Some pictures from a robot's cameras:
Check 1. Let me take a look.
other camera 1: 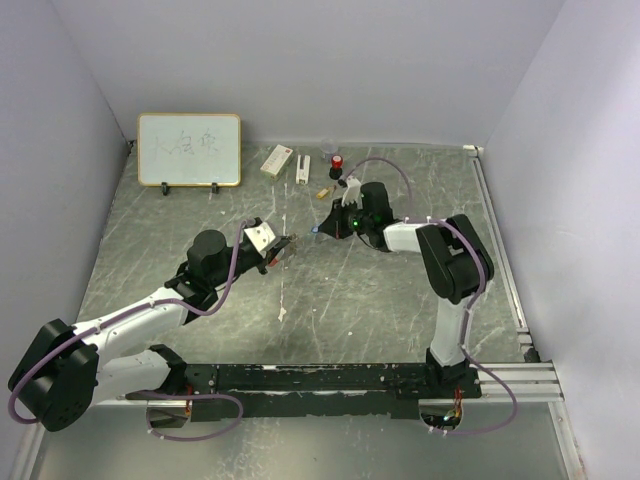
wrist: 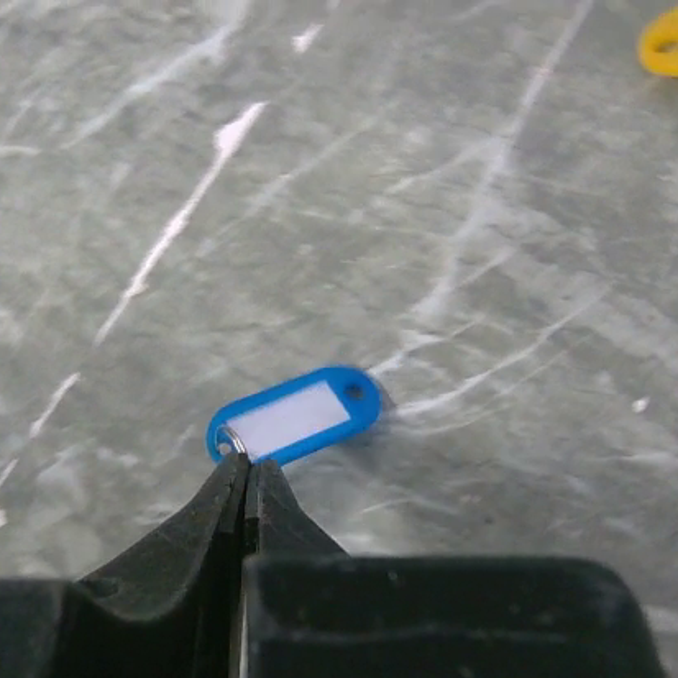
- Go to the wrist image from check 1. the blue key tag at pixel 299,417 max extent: 2 inches
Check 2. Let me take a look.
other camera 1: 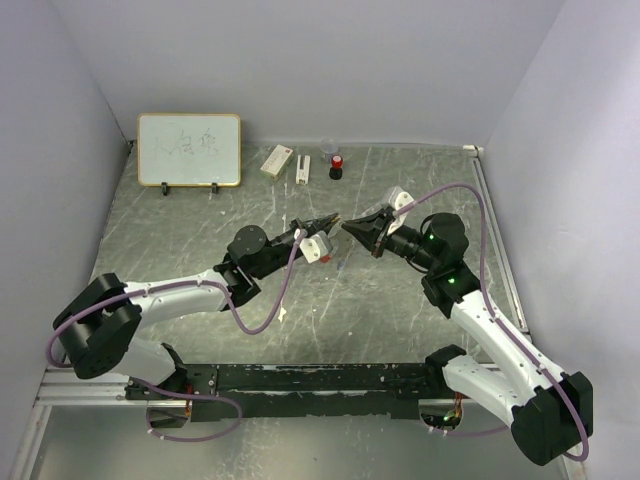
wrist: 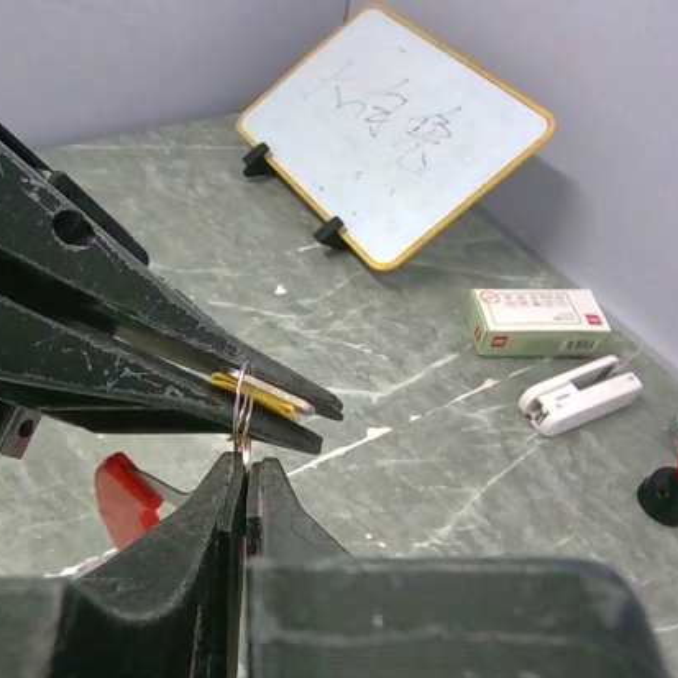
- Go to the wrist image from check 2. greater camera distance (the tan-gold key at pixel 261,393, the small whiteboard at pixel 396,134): the small whiteboard
